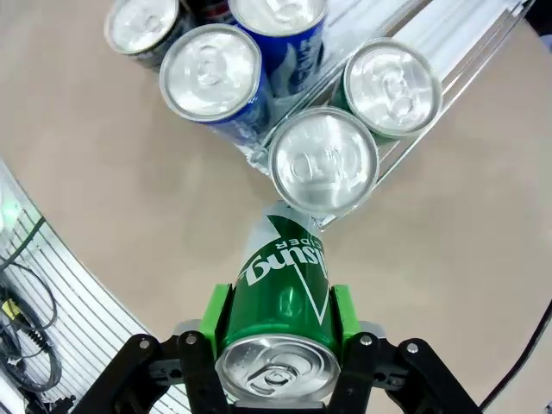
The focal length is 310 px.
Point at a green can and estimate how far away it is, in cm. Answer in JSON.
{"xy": [280, 344], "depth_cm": 9.7}
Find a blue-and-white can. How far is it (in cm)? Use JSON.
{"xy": [213, 82], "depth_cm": 14.0}
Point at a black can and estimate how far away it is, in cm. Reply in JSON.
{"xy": [141, 28], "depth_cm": 15.4}
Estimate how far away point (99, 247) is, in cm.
31.0
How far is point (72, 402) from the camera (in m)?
0.45
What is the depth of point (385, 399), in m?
0.32
